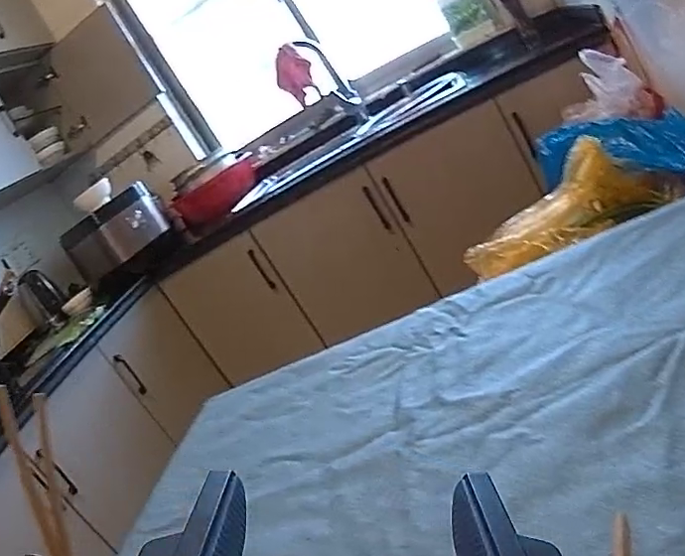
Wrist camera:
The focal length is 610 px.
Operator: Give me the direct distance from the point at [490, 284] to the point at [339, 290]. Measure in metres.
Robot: 1.108 m
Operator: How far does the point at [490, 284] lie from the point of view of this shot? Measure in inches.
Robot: 23.6 in
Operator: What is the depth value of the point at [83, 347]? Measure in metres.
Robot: 1.404 m
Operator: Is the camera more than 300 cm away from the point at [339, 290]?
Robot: no
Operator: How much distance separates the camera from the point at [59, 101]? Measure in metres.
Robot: 2.138 m
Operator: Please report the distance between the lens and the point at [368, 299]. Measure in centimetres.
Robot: 169.0 cm
